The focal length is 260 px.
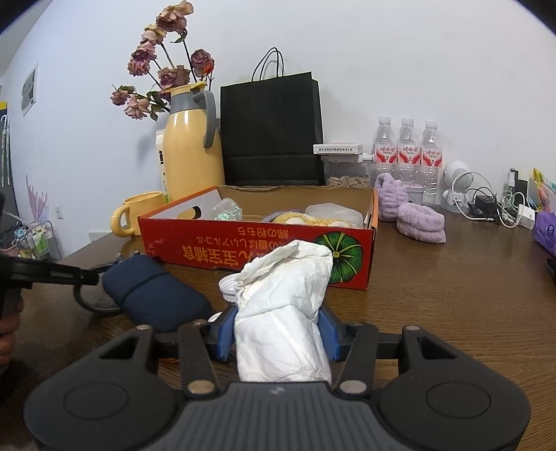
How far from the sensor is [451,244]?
36.5 cm

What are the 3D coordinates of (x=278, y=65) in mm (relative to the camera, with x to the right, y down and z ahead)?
(0, -517, 586)

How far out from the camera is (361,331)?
0.087 meters

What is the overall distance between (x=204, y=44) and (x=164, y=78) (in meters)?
0.276

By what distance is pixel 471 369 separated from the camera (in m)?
0.052

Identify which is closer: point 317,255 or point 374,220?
point 317,255

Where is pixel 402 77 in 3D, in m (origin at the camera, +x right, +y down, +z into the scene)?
(0.321, -0.451, 0.504)

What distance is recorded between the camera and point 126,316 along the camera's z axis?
9.47 inches

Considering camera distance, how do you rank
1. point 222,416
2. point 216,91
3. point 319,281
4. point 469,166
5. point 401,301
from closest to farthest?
point 222,416
point 319,281
point 401,301
point 469,166
point 216,91

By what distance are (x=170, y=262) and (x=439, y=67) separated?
77.3 centimetres

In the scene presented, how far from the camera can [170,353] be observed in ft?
0.281

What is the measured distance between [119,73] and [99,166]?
0.437 meters

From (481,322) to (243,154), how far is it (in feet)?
1.995

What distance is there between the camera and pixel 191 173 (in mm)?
506

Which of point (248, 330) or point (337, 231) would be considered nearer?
point (248, 330)

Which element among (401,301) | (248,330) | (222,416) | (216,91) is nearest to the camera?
(222,416)

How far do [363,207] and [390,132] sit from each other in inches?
10.90

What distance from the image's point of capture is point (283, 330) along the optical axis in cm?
10.2

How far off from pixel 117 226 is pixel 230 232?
0.999ft

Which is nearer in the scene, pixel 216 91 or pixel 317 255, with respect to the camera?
pixel 317 255

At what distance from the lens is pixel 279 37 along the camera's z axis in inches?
21.49

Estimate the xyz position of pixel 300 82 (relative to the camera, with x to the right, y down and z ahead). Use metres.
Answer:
(0.049, -0.383, 0.496)

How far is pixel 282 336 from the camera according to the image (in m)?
0.101
